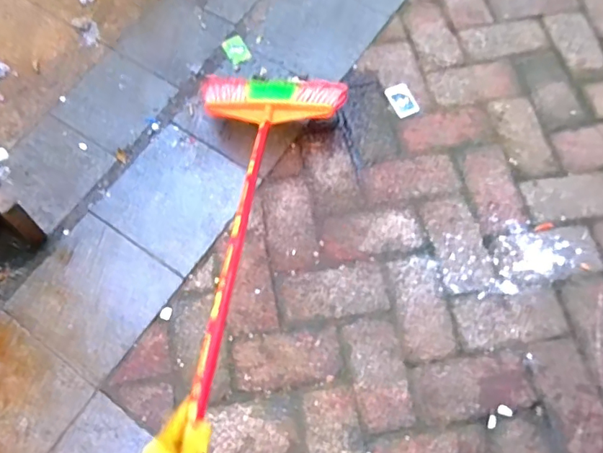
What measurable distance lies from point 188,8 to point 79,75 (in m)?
0.363

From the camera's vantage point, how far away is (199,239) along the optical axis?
114.1 cm

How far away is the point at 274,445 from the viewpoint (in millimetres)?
973

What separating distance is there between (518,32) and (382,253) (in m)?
0.748

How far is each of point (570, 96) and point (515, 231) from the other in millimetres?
418

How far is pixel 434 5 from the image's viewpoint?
1.422 meters

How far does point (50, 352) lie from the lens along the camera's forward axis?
1035mm

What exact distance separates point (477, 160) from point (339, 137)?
0.333 meters

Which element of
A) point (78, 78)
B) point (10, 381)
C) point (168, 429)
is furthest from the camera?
point (78, 78)

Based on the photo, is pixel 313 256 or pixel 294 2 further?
pixel 294 2

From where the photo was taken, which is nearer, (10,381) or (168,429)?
(168,429)

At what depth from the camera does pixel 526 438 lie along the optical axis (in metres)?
0.987

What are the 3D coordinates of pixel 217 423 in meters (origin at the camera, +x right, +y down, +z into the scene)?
(-0.166, 0.391, 0.982)

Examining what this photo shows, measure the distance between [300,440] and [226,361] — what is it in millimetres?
213

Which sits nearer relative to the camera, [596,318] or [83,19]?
[596,318]

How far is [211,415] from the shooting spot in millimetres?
987

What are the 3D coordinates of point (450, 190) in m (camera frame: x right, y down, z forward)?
(0.347, -0.085, 1.193)

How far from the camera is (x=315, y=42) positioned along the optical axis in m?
1.376

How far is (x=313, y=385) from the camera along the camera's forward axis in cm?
101.8

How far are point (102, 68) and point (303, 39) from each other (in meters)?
0.561

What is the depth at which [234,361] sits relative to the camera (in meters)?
1.037

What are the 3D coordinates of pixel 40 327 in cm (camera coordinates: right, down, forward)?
(-56.9, 21.9, 105.6)

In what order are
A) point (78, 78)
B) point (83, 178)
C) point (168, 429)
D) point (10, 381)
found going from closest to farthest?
1. point (168, 429)
2. point (10, 381)
3. point (83, 178)
4. point (78, 78)
